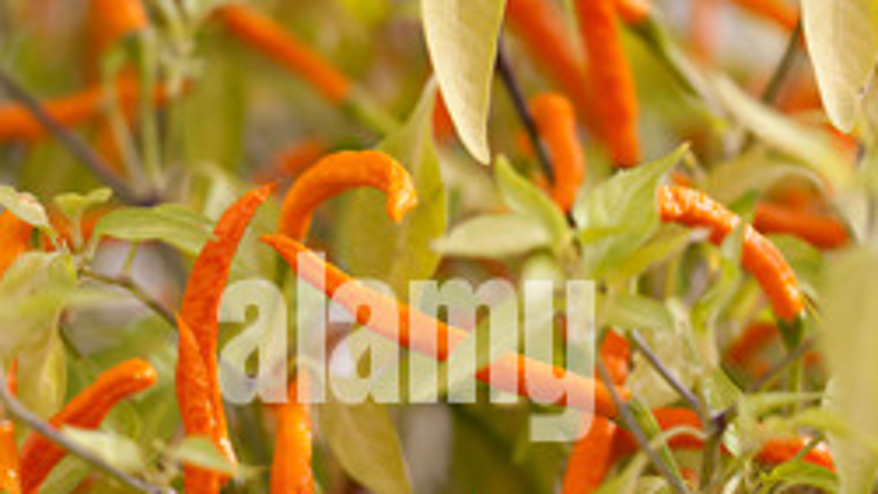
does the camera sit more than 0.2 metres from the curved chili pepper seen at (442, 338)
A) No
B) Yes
B) Yes
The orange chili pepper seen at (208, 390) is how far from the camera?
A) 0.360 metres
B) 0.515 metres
B) 0.515 metres
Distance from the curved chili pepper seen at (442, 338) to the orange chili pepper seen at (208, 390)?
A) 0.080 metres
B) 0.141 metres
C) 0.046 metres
C) 0.046 metres
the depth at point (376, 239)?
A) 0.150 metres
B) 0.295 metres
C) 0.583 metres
C) 0.583 metres
